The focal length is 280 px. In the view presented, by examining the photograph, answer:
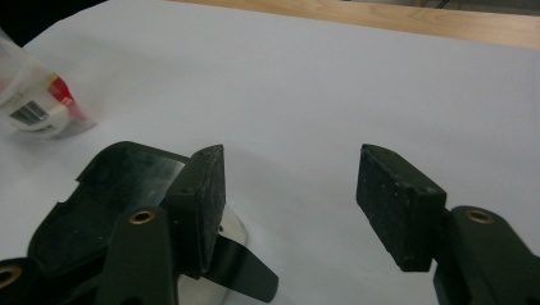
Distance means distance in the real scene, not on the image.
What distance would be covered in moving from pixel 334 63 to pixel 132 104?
229 millimetres

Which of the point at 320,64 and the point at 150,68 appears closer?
the point at 320,64

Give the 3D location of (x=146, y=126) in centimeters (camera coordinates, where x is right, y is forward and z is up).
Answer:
(-13.0, 29.3, 2.8)

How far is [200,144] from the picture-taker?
0.261 metres

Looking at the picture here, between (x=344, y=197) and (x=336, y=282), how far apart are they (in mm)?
57

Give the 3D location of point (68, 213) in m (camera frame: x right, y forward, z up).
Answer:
(-0.100, 0.137, -0.030)

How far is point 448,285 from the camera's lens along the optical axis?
0.064m

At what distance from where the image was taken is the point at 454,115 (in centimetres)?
21.4

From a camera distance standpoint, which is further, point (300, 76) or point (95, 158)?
point (300, 76)

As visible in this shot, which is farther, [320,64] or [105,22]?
[105,22]

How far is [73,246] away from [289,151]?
16.0 centimetres

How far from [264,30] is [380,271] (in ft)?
0.969

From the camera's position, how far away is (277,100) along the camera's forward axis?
0.270m

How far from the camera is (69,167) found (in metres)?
0.285

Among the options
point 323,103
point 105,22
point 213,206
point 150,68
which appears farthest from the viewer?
point 105,22

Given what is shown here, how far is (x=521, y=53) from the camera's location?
232 mm

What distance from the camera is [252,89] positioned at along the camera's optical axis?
28.8cm

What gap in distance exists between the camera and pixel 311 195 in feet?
0.675

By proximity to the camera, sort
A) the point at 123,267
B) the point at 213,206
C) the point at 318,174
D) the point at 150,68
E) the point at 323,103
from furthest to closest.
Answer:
the point at 150,68, the point at 323,103, the point at 318,174, the point at 213,206, the point at 123,267

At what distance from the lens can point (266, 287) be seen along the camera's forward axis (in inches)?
6.07

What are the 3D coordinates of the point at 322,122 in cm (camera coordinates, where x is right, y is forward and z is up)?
(4.6, 24.2, 2.6)

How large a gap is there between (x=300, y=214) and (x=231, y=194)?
59mm

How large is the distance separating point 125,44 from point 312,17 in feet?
0.898
